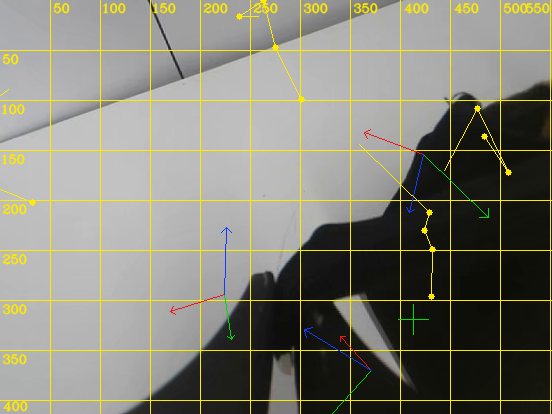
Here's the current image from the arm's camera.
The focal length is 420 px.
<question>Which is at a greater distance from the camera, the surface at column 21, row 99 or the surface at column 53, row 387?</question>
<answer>The more distant is the surface at column 21, row 99.</answer>
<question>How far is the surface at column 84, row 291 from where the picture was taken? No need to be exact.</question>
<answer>That's 35 centimetres.</answer>
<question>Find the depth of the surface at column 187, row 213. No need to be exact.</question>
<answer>Approximately 38 centimetres.</answer>
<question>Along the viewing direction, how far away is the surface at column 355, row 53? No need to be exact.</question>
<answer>Somewhere near 47 centimetres.</answer>
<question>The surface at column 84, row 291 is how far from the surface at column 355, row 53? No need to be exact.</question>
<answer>It comes to 36 centimetres.</answer>
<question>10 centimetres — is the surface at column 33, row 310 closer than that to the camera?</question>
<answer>no</answer>
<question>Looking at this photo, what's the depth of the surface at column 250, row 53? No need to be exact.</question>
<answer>Somewhere near 52 centimetres.</answer>
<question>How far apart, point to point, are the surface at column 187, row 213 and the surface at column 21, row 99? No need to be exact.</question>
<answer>~25 centimetres</answer>
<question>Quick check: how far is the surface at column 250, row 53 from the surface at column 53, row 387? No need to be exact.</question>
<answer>It comes to 40 centimetres.</answer>
